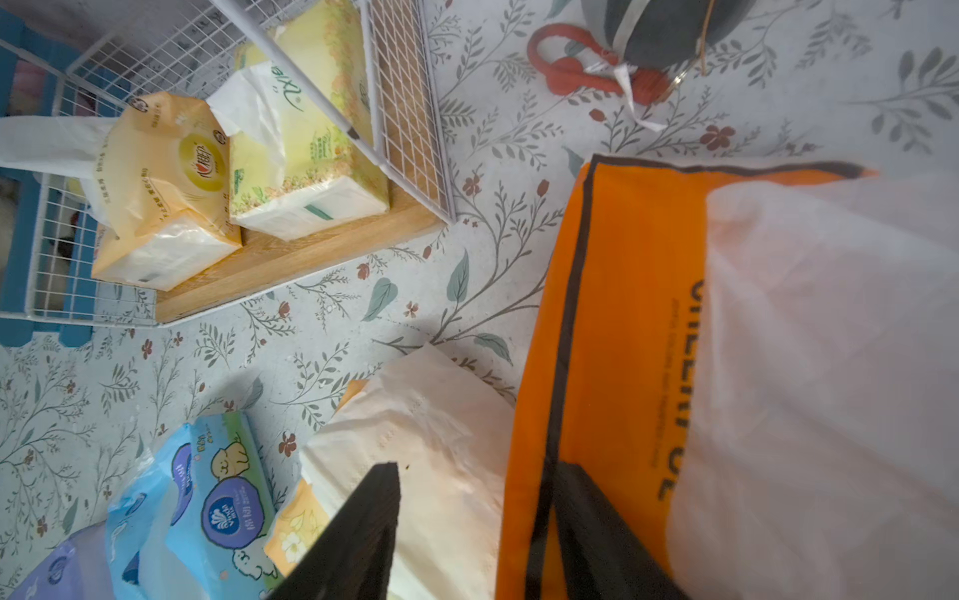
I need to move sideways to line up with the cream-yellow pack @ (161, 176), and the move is 9 inches left.
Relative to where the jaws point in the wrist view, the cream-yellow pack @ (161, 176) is 2 inches up.
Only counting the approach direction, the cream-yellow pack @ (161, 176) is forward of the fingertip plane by 7 inches.
